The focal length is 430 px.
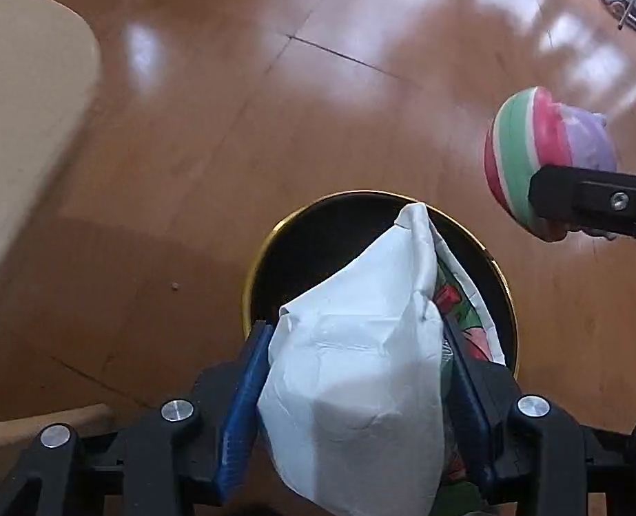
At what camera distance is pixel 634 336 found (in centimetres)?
74.2

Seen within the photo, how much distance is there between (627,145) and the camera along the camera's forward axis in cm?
109.4

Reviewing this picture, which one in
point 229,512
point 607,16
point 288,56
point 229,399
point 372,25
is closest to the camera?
point 229,399

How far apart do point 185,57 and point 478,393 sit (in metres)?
0.867

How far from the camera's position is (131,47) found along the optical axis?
0.748 meters

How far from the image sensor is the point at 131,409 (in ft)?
1.565

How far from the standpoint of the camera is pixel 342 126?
776mm

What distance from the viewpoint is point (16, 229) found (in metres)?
0.102

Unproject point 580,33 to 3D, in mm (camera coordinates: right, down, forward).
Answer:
(1198, -1020, 1466)

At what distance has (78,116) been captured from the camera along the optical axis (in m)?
0.123

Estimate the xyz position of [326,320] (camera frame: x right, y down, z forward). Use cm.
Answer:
(0.2, 1.5, 10.2)

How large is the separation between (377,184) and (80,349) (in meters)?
0.551

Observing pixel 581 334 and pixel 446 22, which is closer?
pixel 581 334

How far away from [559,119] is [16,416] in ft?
2.056

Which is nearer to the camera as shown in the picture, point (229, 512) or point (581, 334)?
point (229, 512)

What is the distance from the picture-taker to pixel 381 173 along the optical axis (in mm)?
748

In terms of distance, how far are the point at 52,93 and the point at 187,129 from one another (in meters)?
0.599

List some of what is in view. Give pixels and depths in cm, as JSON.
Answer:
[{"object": "bin", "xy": [273, 259], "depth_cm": 35.1}, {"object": "crumpled white bag", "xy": [362, 382], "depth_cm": 8.9}]
